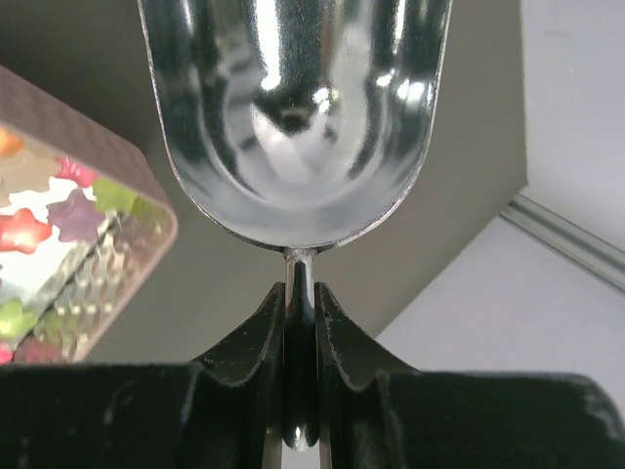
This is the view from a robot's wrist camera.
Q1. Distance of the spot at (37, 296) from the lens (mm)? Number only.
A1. 178

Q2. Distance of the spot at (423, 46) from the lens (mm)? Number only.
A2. 105

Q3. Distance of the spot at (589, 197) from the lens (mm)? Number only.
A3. 371

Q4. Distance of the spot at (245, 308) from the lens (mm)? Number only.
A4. 276

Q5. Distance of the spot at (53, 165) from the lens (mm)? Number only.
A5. 145

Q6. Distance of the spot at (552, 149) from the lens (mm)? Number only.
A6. 356

